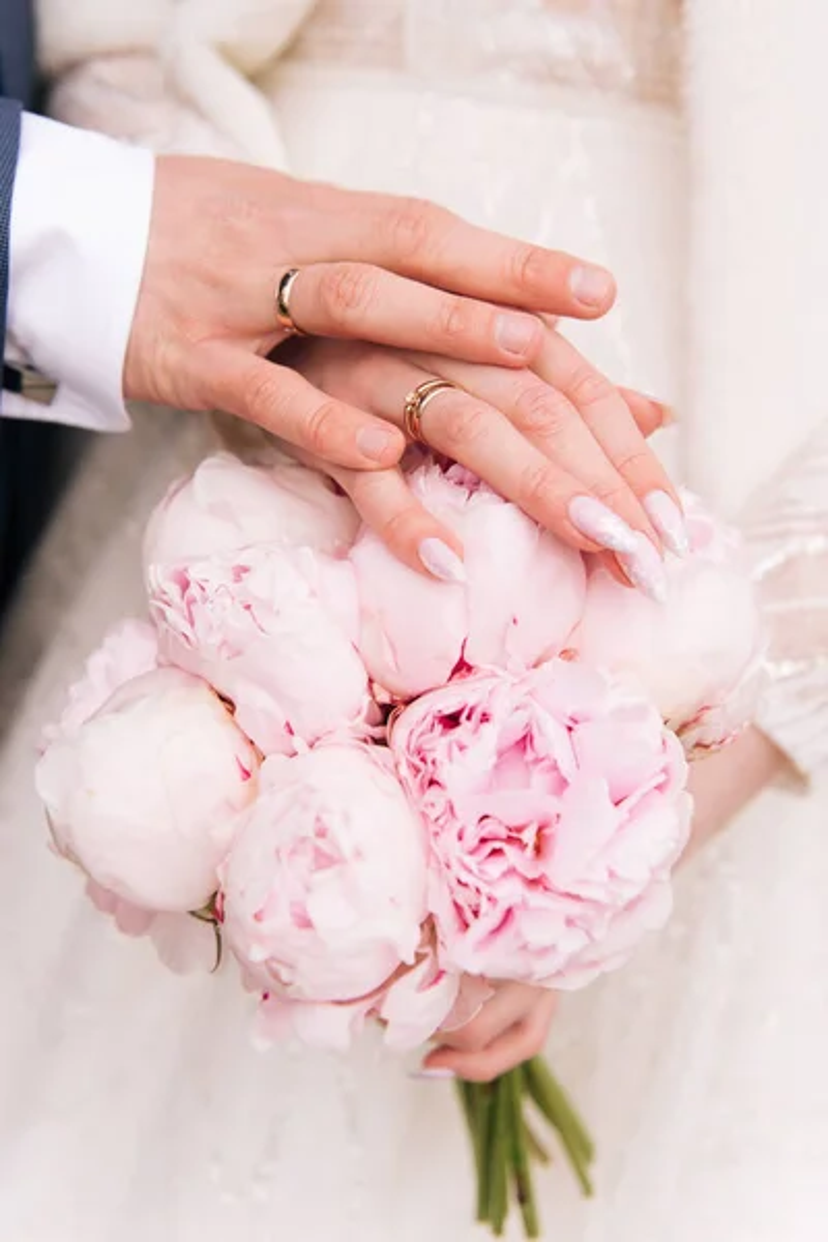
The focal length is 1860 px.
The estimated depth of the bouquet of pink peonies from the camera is 22.8 in.
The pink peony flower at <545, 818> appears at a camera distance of 22.1 in.
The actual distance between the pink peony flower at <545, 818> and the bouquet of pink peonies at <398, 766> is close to 2.0 in.
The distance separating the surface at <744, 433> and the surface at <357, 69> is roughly 9.7 in.
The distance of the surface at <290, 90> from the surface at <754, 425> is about 10.6 in.
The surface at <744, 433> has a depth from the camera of 30.3 in.
